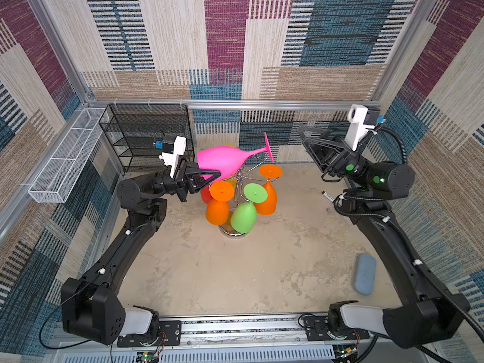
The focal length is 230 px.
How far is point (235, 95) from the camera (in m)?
0.970
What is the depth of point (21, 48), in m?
0.654
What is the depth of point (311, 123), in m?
1.089
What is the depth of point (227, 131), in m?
1.113
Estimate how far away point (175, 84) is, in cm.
92.3
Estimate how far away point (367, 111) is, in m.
0.443
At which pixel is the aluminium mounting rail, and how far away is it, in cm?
(232, 336), 74.8 cm
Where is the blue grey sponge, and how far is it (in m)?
(363, 282), 0.833 m
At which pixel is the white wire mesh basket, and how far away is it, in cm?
(54, 184), 71.3 cm
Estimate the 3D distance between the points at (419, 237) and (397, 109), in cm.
47.1
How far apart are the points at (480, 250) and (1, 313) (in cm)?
124.4
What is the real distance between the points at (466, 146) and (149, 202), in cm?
84.8
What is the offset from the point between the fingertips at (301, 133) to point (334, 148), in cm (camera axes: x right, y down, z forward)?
5.0, 4.0, -4.4
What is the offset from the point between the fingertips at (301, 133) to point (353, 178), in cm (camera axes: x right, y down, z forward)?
12.2, 9.6, 1.8
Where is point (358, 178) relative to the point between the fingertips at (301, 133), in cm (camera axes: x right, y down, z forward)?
13.1, 9.6, 1.1
